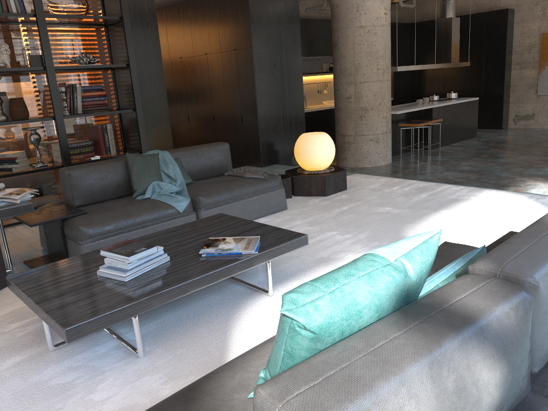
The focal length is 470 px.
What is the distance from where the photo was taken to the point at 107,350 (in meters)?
2.38

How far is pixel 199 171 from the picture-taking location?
4616mm

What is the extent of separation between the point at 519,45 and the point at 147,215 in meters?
12.0

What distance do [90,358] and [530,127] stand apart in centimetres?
1305

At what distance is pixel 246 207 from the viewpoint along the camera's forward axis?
14.3 ft

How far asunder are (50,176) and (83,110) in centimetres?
88

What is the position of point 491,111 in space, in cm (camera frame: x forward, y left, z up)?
(1275, -583, 254)

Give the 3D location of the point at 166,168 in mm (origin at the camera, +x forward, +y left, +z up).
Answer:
(4254, 967, 329)

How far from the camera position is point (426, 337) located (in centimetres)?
107

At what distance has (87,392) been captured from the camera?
2.06 meters

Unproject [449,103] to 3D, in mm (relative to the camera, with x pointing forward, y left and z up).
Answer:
(10515, -3895, 2259)

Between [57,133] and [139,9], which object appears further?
[139,9]

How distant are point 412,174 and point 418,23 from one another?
297 inches

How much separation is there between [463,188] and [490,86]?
8961 millimetres

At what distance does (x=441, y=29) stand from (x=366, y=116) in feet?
12.7

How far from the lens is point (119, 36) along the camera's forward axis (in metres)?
5.65

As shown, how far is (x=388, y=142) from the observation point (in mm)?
9018

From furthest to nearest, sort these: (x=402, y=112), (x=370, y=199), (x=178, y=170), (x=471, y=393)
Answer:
(x=402, y=112), (x=370, y=199), (x=178, y=170), (x=471, y=393)

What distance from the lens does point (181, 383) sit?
206 cm

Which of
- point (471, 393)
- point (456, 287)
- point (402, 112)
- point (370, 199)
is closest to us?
point (471, 393)

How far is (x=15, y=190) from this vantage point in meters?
3.37

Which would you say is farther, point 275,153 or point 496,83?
point 496,83

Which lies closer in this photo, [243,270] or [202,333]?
[202,333]
